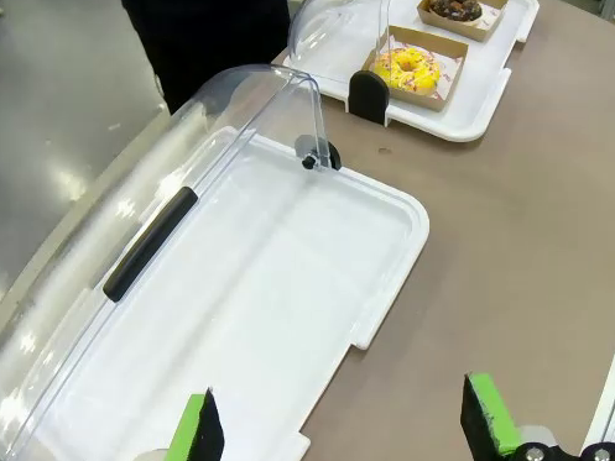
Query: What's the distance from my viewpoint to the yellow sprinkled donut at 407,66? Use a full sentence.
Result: The range from the camera to the yellow sprinkled donut at 407,66 is 602 mm.
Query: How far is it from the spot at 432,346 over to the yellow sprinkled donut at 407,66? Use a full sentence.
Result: The spot at 432,346 and the yellow sprinkled donut at 407,66 sit about 394 mm from each other.
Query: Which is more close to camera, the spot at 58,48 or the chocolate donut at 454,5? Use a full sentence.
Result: Depth-wise, of the spot at 58,48 and the chocolate donut at 454,5, the nearer is the chocolate donut at 454,5.
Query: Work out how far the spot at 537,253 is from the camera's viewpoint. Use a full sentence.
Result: The distance between the lens and the spot at 537,253 is 472 mm.
